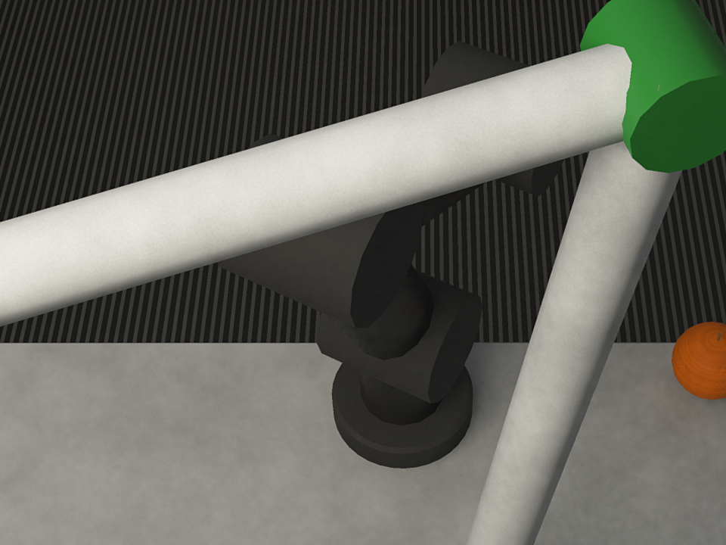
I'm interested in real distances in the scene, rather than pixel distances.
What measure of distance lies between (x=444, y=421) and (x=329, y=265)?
1.310 ft

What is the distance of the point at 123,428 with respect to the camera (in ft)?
4.121

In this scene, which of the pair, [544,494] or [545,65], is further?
[544,494]

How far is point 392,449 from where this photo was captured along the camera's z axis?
1192mm

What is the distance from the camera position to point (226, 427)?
1.252 meters

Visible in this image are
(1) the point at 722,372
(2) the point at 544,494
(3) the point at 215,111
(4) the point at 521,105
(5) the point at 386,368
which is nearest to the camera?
(4) the point at 521,105

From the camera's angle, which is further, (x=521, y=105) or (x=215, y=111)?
(x=215, y=111)

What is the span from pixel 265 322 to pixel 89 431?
124.2 cm

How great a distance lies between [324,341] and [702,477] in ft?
1.228

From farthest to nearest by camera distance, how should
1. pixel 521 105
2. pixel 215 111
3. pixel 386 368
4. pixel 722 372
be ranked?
pixel 215 111 → pixel 722 372 → pixel 386 368 → pixel 521 105

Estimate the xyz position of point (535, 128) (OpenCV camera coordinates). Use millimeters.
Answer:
(70, -58, 527)

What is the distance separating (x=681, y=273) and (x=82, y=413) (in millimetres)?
1546

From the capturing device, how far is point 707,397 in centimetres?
122.4

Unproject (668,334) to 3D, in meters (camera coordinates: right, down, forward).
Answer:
(0.570, 0.117, 2.439)

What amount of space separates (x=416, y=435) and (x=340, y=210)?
0.693 m

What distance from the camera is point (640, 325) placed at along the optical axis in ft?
8.053

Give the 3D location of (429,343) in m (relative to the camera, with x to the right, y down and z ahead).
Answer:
(0.056, 0.059, 1.085)

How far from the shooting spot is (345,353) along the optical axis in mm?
1127

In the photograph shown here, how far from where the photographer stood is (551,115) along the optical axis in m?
0.527

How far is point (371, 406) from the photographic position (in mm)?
1203

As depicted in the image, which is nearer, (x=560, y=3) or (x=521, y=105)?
(x=521, y=105)

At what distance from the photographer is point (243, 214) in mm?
523

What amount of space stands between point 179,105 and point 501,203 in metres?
0.750
